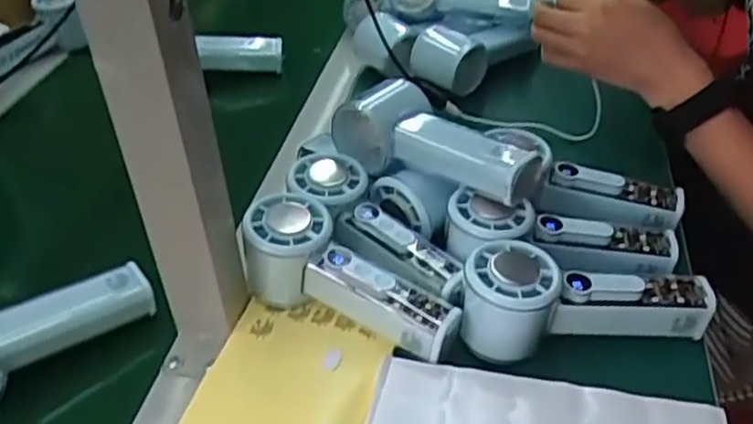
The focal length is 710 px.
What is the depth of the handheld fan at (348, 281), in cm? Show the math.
Edges: (242, 234), (461, 312)
Real size ≈ 15.3 cm
Apparent size = sqrt((461 - 242)^2 + (312 - 234)^2) = 232 px
Distance = focal length * real size / apparent size = 710 * 15.3 / 232 = 46.8 cm
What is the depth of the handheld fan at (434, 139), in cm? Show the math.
Edges: (343, 103), (520, 200)
Real size ≈ 14.5 cm
Apparent size = sqrt((520 - 343)^2 + (200 - 103)^2) = 202 px
Distance = focal length * real size / apparent size = 710 * 14.5 / 202 = 51.0 cm
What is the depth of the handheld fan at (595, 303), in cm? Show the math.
Edges: (463, 302), (716, 302)
Real size ≈ 16.0 cm
Apparent size = 716 - 463 = 253 px
Distance = focal length * real size / apparent size = 710 * 16.0 / 253 = 44.9 cm
